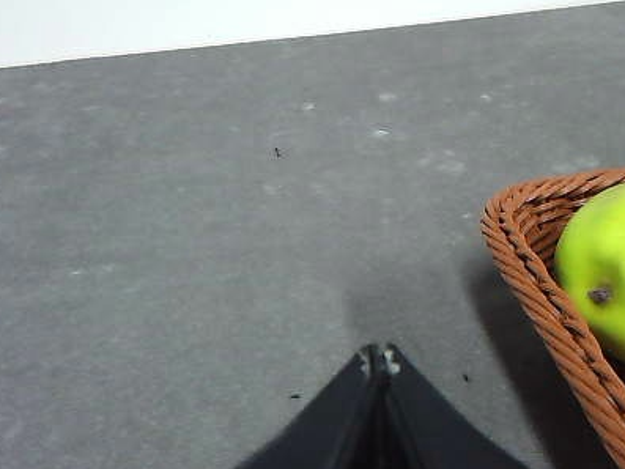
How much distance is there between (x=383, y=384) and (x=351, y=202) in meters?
0.338

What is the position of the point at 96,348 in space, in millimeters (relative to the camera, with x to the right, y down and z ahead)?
(-102, 54, 352)

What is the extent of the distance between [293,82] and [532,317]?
1.463 ft

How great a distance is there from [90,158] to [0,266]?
140mm

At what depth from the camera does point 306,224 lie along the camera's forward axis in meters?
0.431

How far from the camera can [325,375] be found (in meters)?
0.317

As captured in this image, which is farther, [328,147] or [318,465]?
[328,147]

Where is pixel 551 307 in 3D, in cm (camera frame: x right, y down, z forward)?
(8.0, 2.5, 23.4)

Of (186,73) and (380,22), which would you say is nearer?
(186,73)

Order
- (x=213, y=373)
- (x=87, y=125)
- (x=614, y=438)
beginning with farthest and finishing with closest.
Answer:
(x=87, y=125), (x=213, y=373), (x=614, y=438)

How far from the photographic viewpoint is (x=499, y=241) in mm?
275

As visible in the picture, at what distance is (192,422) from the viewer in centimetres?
30.4

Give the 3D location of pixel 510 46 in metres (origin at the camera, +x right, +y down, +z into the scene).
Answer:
(0.191, -0.182, 0.674)

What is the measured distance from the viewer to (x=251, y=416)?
302 mm

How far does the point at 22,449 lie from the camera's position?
0.303 m

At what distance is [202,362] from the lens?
0.334 meters

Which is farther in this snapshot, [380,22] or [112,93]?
[380,22]

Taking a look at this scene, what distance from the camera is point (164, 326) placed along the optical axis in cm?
36.1

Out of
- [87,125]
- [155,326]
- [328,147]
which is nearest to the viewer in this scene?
[155,326]

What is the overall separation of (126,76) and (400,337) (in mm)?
467

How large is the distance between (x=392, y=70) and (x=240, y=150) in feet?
0.635

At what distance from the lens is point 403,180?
1.527 ft

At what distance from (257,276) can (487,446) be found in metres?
0.302
